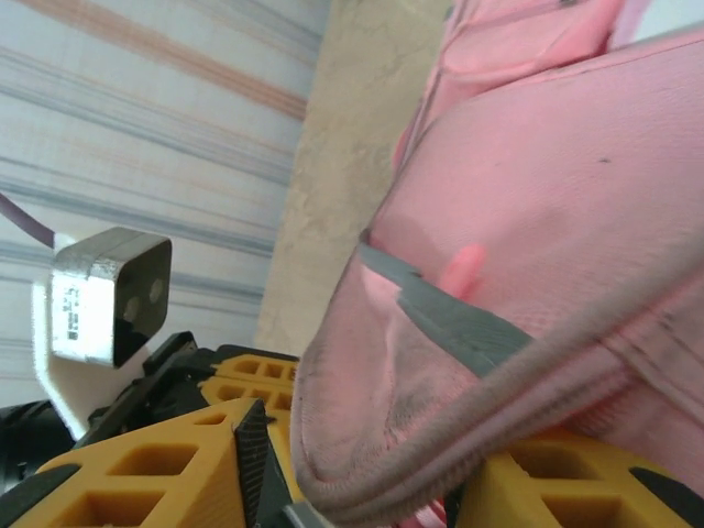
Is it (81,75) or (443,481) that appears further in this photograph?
(81,75)

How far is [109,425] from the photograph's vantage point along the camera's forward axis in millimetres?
140

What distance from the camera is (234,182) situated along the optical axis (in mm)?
636

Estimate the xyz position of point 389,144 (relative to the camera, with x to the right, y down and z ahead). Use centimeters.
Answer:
(3.5, -11.6, 42.2)

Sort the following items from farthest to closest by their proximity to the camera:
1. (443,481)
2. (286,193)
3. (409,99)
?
1. (286,193)
2. (409,99)
3. (443,481)

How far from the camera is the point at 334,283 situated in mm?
460

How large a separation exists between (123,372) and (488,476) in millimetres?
138

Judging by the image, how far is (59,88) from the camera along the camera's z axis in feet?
1.692

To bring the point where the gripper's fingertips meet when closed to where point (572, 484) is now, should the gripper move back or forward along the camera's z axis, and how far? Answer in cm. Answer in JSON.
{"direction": "back", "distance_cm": 3.4}

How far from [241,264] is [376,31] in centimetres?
37.1

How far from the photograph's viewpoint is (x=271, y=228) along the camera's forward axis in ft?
2.209

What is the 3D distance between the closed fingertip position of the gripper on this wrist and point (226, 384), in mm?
98

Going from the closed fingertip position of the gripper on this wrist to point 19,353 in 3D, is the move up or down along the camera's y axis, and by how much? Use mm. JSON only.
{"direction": "down", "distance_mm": 76}

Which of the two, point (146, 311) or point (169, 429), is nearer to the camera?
point (169, 429)

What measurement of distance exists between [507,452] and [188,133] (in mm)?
622

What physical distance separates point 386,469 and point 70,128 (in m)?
0.610

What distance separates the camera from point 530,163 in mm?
184

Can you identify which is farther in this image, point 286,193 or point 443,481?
point 286,193

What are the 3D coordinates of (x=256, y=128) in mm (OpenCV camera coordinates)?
(-146, -202, 644)

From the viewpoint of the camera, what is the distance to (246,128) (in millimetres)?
637

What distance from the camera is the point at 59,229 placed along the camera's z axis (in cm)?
53.0

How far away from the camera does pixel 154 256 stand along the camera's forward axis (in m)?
0.156

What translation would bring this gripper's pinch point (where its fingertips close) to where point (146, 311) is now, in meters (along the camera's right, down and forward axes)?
(-0.075, -0.018, 0.059)

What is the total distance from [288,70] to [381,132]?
0.993 ft

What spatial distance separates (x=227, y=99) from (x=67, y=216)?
264mm

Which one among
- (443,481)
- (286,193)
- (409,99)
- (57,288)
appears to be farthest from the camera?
(286,193)

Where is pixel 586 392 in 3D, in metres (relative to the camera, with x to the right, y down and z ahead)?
(0.037, 0.020, 0.067)
